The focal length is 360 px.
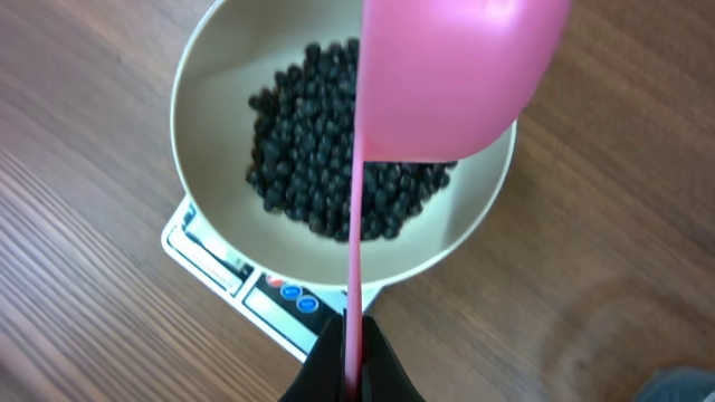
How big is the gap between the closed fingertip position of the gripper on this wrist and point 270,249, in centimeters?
10.9

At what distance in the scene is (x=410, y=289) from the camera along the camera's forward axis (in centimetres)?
27.1

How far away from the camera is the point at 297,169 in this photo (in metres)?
0.22

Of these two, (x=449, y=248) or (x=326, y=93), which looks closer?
(x=449, y=248)

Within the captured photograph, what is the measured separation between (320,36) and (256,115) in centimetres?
6.4

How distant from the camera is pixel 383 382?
6.1cm

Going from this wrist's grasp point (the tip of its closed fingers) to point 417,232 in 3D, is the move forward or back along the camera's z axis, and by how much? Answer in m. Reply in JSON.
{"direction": "forward", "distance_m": 0.118}

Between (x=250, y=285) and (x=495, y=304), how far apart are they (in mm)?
180

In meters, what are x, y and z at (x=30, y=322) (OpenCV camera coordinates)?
(-0.263, 0.099, 0.292)

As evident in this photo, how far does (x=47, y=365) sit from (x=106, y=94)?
225 millimetres

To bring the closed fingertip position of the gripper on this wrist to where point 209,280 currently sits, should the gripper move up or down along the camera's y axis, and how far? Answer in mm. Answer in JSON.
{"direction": "down", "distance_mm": 24}

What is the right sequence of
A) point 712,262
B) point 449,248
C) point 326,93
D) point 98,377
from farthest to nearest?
point 98,377 → point 712,262 → point 326,93 → point 449,248

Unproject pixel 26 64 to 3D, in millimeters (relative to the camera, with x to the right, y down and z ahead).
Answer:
(-272, -113, 298)

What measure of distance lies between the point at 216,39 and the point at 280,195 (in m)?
0.09

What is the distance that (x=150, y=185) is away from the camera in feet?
0.94

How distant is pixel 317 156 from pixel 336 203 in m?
0.03

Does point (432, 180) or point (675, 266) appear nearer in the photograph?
point (432, 180)

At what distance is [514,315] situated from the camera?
10.45 inches

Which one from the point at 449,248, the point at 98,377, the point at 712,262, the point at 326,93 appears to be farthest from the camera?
the point at 98,377

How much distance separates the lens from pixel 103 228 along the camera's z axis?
0.948ft

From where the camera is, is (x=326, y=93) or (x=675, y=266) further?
(x=675, y=266)

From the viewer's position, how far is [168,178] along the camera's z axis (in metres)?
0.29

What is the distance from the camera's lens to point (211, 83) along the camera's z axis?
19.7 centimetres

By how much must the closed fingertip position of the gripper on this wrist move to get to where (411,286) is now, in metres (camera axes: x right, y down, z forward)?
(0.044, 0.030, 0.176)

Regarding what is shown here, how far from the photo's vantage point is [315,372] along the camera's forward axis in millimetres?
64

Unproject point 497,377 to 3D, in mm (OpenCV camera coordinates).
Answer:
(106, 131, 265)

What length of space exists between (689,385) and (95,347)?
0.42m
